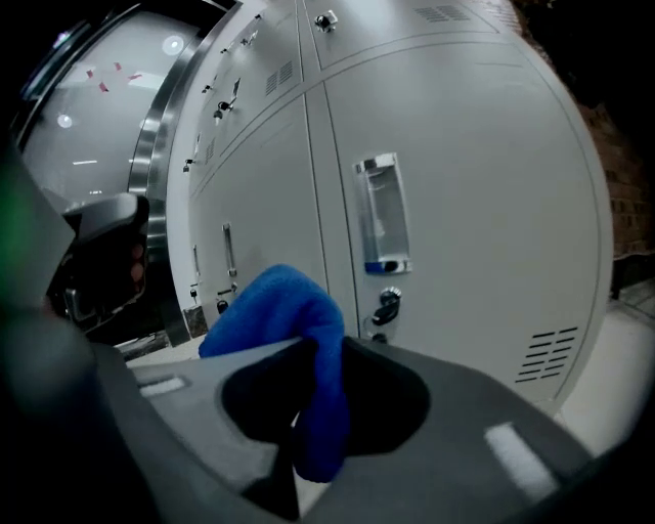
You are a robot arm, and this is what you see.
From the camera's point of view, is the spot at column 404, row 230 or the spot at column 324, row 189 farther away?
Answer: spot at column 324, row 189
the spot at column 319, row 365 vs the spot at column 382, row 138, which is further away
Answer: spot at column 382, row 138
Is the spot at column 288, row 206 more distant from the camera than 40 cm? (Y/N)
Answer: N.
